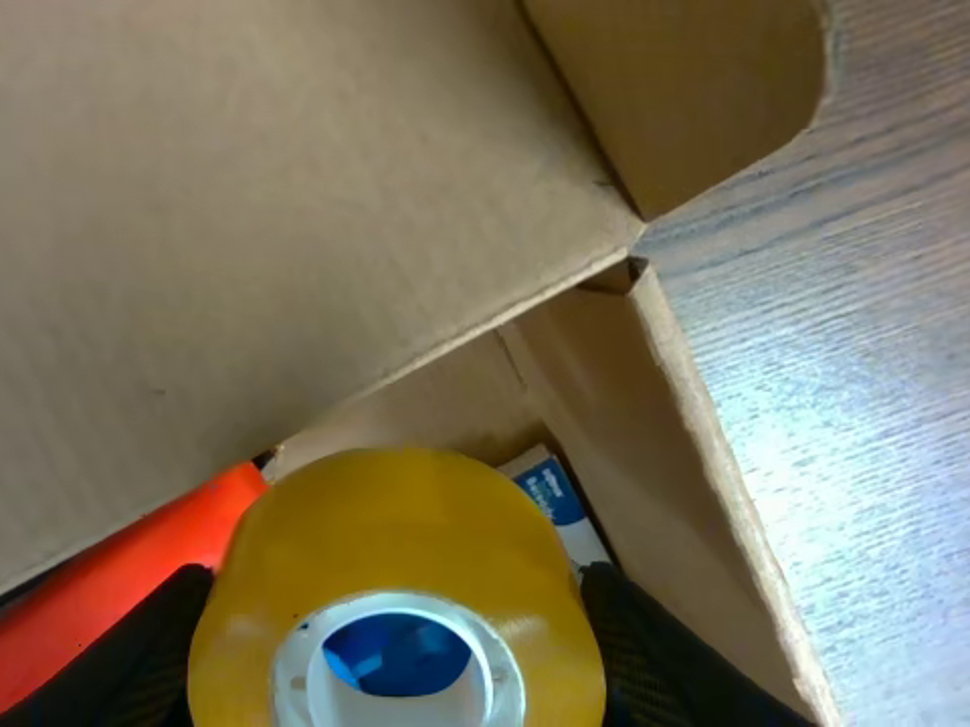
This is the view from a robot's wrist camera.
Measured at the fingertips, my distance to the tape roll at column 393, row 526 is 2.5 centimeters.
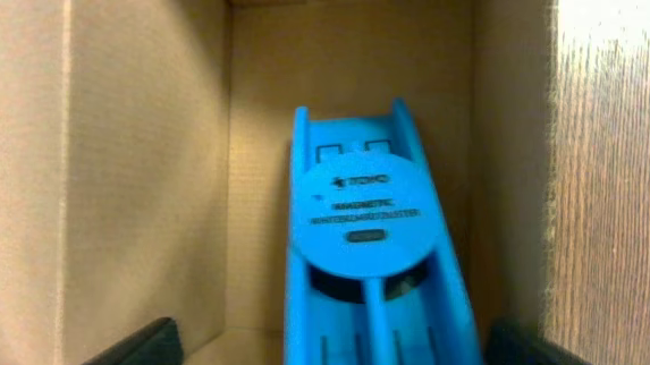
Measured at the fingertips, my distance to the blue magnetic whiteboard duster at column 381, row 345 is 1.2 centimeters.
